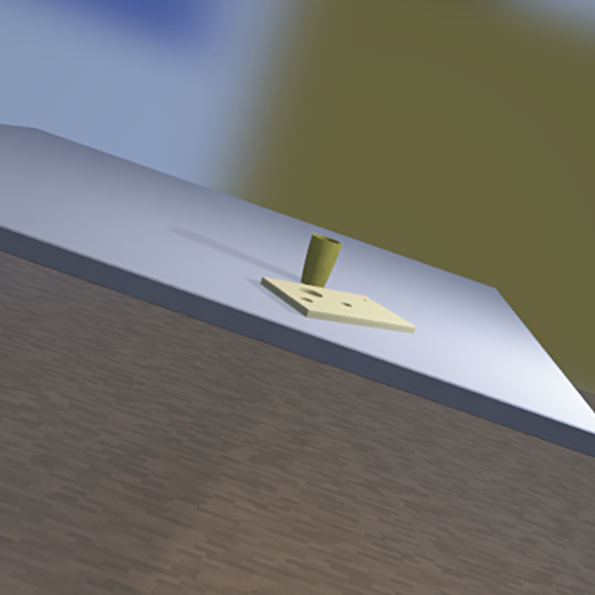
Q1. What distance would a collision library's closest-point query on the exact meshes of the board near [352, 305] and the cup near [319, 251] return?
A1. around 3 cm

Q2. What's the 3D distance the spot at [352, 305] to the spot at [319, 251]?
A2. around 12 cm

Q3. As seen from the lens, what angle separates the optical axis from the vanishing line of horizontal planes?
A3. around 12°

